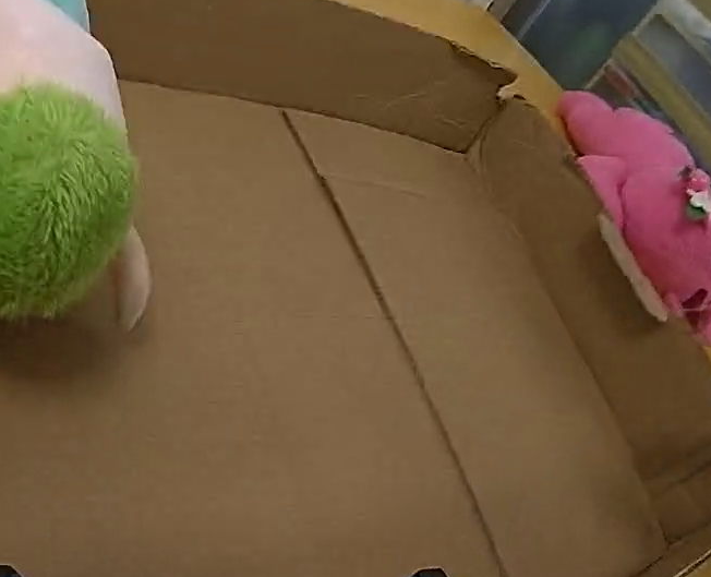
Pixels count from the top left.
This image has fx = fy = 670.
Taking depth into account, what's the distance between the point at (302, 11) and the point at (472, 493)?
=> About 27.2 centimetres.
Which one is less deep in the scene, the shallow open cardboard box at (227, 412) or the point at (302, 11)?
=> The shallow open cardboard box at (227, 412).
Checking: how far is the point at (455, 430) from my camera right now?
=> About 32.8 centimetres.
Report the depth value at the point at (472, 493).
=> About 30.9 centimetres.
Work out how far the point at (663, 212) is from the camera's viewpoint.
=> About 55.4 centimetres.
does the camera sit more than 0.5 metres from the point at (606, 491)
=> No.
